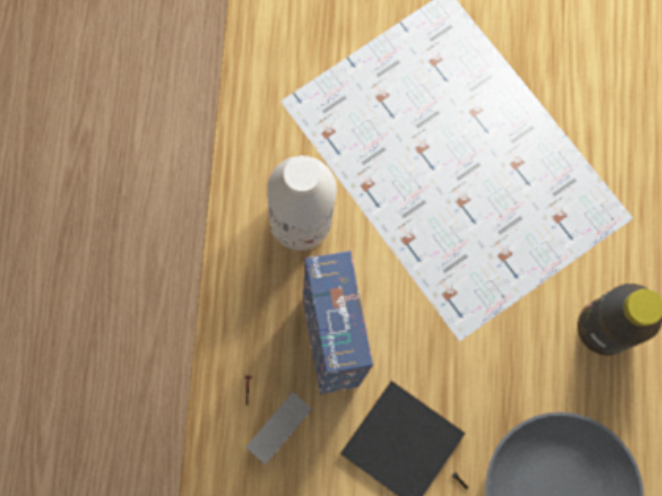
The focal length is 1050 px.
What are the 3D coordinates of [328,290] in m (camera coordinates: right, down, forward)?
(-0.002, 0.034, 0.834)

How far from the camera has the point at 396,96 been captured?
1065mm

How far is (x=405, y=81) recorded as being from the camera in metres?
1.069

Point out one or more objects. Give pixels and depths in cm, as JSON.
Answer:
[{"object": "bottle", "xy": [301, 202], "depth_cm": 90.2}, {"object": "bowl", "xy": [565, 492], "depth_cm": 98.0}]

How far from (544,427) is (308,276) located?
0.292 metres

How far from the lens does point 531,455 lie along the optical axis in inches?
38.82

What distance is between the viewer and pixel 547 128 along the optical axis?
1.063 metres

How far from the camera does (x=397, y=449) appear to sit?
0.978 m

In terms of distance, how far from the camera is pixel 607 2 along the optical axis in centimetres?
109.7

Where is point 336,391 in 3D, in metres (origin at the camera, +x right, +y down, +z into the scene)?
(0.005, 0.135, 0.994)

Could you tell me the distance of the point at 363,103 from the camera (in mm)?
1062

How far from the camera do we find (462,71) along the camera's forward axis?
1.074 meters
